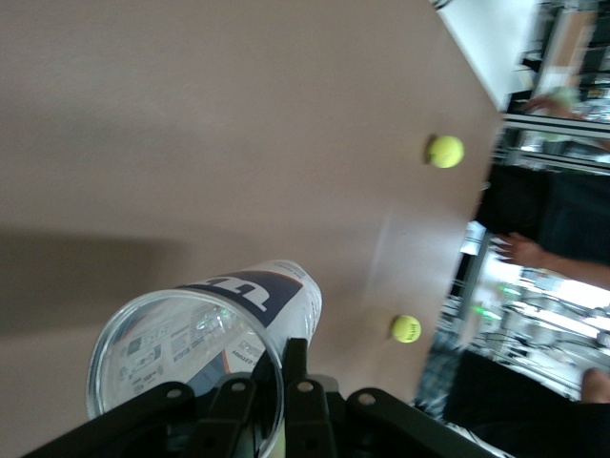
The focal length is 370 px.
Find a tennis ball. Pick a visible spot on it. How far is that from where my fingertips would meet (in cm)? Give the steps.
Where the fingertips would meet: pixel (284, 372), depth ≈ 16.4 cm
Tennis ball: pixel (405, 326), depth ≈ 93.4 cm
Ahead = object depth - fingertip depth = 93.4 - 16.4 = 77.0 cm
Right of the fingertips ≈ 25.7 cm
Down from the fingertips ≈ 17.5 cm
Total distance = √(ahead² + right² + down²) = √(77.0² + 25.7² + 17.5²) = 83.0 cm
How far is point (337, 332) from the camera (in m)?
0.708
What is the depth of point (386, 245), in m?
0.774
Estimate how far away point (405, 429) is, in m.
0.096
